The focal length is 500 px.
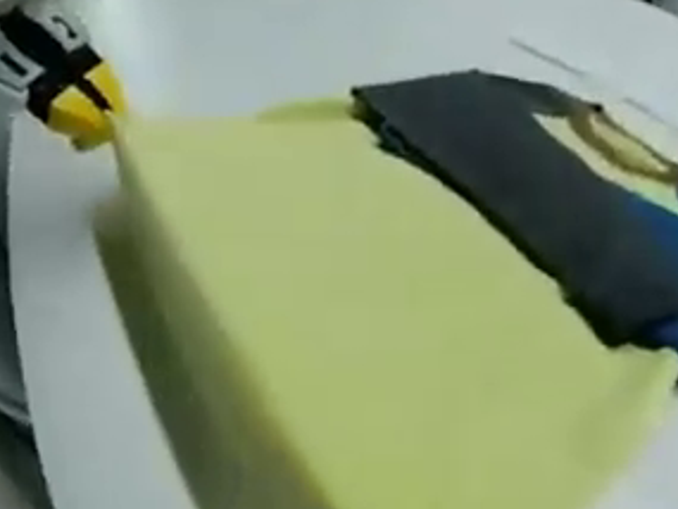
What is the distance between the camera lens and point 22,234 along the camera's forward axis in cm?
34.3

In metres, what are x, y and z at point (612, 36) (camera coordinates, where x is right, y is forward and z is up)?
(0.388, 0.627, 0.345)

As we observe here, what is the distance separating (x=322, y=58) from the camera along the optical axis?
52.6 cm

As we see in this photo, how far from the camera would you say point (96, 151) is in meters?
0.420

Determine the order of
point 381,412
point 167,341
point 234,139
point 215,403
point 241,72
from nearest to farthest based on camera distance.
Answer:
1. point 381,412
2. point 215,403
3. point 167,341
4. point 234,139
5. point 241,72

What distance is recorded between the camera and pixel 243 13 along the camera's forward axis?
2.332 ft

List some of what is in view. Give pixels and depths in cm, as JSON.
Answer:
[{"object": "yellow cloth", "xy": [391, 355], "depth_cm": 21.0}]

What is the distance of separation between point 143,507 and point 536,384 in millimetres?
179

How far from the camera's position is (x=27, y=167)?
424mm

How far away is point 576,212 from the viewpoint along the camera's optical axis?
11.36 inches

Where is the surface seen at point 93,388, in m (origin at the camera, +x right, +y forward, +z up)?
(-0.128, 0.233, -0.064)

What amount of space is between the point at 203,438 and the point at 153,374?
48 millimetres

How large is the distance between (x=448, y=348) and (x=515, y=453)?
5.7 centimetres

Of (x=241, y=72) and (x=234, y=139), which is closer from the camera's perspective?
(x=234, y=139)

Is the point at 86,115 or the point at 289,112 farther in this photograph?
the point at 289,112

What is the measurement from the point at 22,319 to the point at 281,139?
8.51 inches

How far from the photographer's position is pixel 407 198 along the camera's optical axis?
30.6 cm

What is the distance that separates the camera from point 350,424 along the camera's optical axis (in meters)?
0.183
